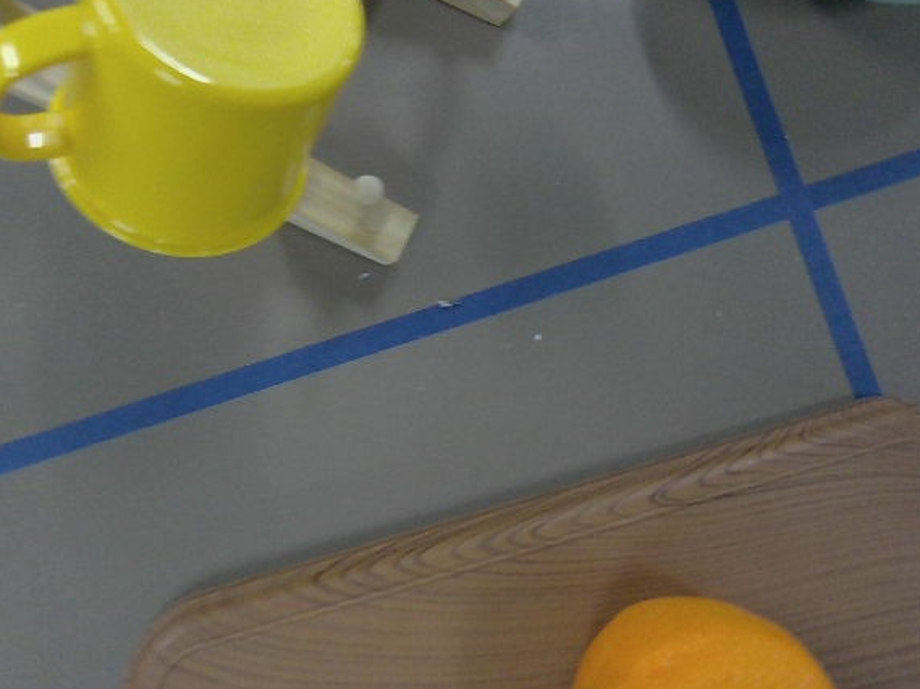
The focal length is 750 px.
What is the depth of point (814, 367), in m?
0.276
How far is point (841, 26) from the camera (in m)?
0.291
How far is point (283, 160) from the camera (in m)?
0.194
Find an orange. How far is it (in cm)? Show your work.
Pixel: (704, 660)
Endpoints: (587, 649), (807, 649)
Size in the image = 807 - 587 = 220 px
True size ~ 6.2 cm
Depth = focal length * true size / size in the image = 750 * 6.2 / 220 = 21.1 cm
